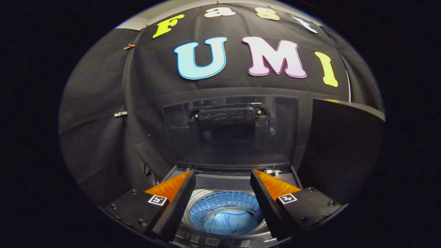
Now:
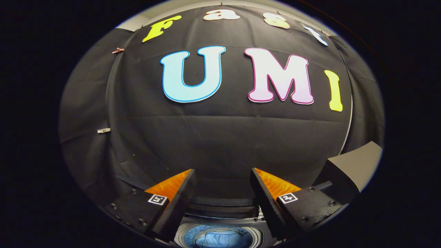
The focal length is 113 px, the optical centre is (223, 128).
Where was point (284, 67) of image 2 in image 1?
[276, 49]
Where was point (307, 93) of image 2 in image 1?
[299, 69]
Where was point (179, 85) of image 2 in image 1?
[192, 67]
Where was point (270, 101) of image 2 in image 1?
[267, 74]
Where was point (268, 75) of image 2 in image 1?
[263, 56]
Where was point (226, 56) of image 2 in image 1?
[228, 44]
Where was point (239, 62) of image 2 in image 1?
[239, 48]
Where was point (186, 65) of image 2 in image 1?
[196, 52]
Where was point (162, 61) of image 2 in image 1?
[175, 51]
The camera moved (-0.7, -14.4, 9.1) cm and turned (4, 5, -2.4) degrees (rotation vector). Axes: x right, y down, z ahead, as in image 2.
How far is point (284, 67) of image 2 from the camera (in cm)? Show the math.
Match in image 1: (276, 49)
Lens distortion: too large to triangulate
Depth ≈ 40.4 cm
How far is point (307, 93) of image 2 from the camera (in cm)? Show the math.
Match in image 1: (299, 69)
Lens distortion: too large to triangulate
Depth ≈ 42.4 cm
